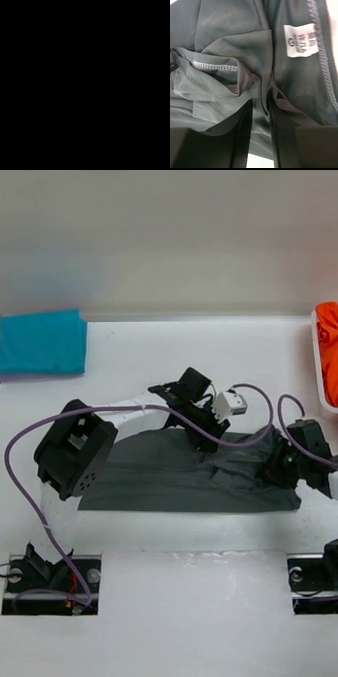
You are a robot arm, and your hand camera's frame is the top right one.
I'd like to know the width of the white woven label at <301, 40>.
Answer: 2.2 centimetres
